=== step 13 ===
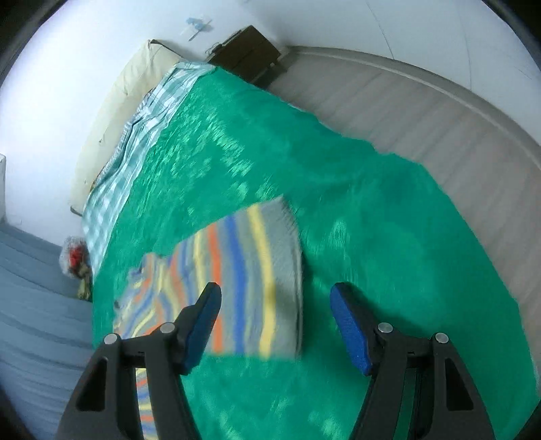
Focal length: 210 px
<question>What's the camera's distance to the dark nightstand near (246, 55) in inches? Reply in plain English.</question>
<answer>Depth: 42.1 inches.</answer>
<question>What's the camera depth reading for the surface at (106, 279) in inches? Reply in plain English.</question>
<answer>30.7 inches or so.</answer>
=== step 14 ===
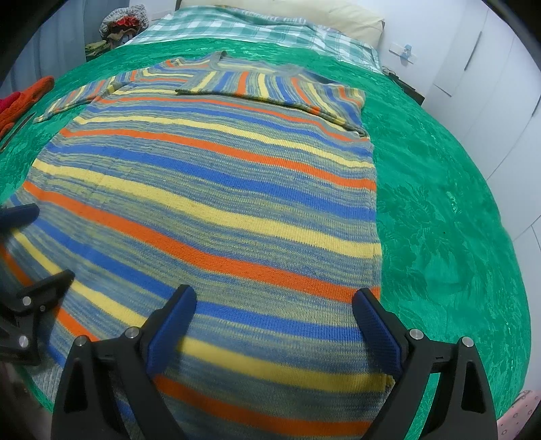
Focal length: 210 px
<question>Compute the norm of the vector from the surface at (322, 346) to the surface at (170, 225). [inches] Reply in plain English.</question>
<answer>Around 3.9 inches.</answer>
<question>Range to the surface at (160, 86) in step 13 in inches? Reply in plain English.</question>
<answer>It's 40.5 inches away.</answer>
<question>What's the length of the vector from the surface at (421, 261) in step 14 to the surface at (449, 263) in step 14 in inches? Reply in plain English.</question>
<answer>Roughly 1.6 inches.</answer>
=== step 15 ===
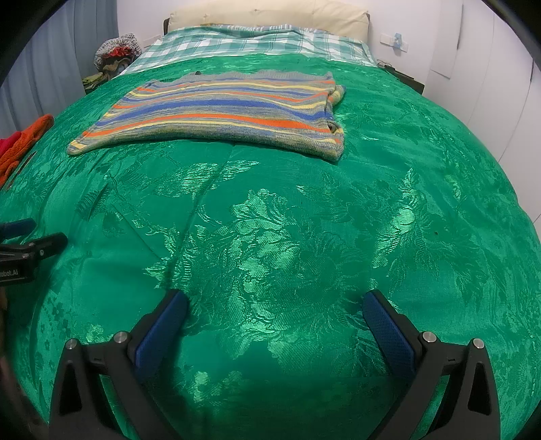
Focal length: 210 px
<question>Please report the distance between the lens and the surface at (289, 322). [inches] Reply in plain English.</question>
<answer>I'd estimate 3.3 inches.</answer>
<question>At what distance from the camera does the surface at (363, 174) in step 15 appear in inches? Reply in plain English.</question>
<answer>I'd estimate 5.6 inches.</answer>
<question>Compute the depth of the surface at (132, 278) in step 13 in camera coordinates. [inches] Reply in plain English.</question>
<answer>Looks like 16.8 inches.</answer>
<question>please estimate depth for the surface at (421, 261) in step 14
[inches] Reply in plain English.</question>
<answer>I'd estimate 4.9 inches.</answer>
